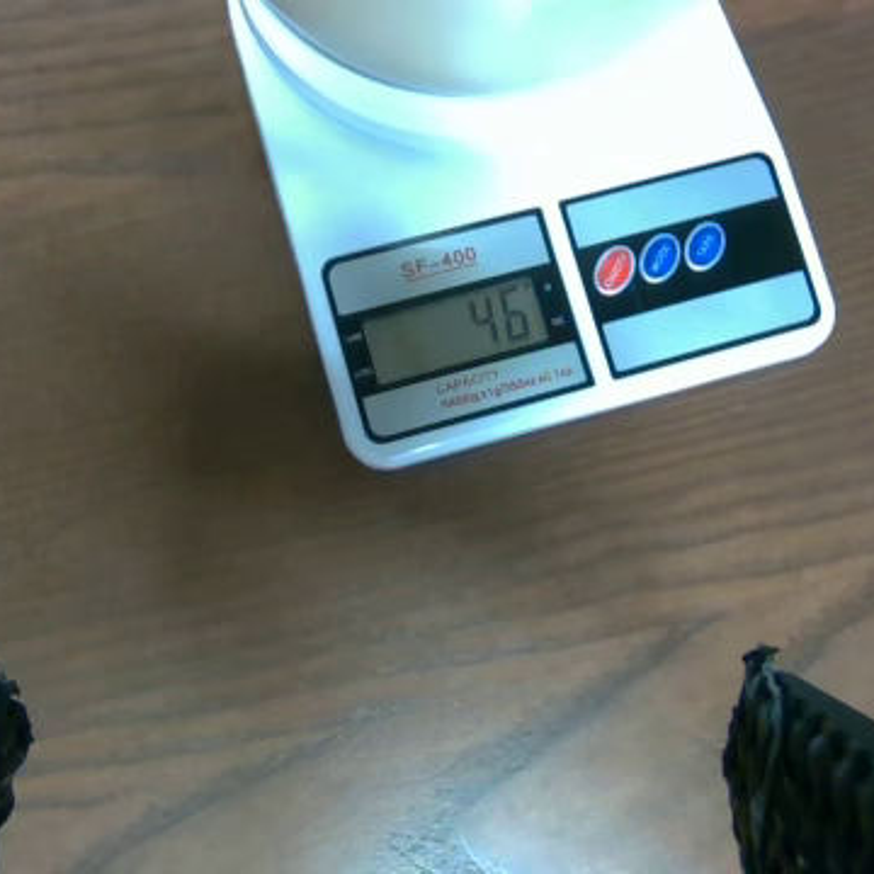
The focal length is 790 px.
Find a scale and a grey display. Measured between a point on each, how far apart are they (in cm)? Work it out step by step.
Scale: at (557, 253), depth ≈ 23.0 cm
Grey display: at (481, 324), depth ≈ 22.7 cm
Offset across the image ≈ 3.1 cm
Depth offset = 23.0 - 22.7 = 0.3 cm
Distance = sqrt(offset across the image^2 + depth offset^2) = sqrt(3.1^2 + 0.3^2) = 3.1 cm
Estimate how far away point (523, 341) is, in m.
0.227
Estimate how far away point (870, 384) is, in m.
0.242
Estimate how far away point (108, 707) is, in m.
0.219
